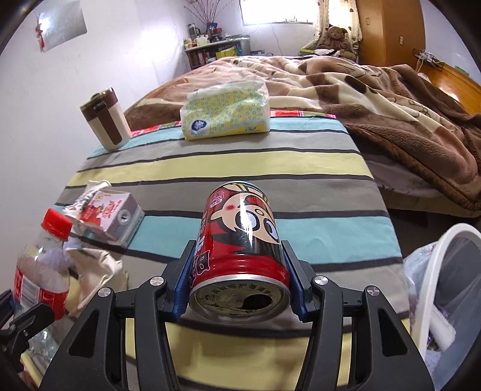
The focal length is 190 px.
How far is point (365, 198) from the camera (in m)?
0.158
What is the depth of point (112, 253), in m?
0.165
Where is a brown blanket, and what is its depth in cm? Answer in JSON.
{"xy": [328, 87], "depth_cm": 42.6}
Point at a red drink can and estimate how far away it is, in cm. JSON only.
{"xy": [239, 275], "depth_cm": 6.8}
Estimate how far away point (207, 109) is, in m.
0.264
